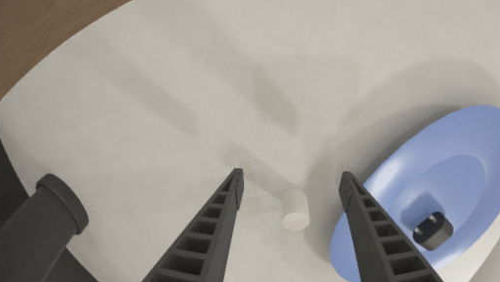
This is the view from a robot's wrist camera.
The left-right offset of the charger with respect to the end effector is 0.145 meters to the right.
The left-right offset of the plate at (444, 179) with respect to the end effector is 0.146 meters to the right.
The left-right offset of the surface at (192, 165) with respect to the end effector is 0.077 meters to the left.
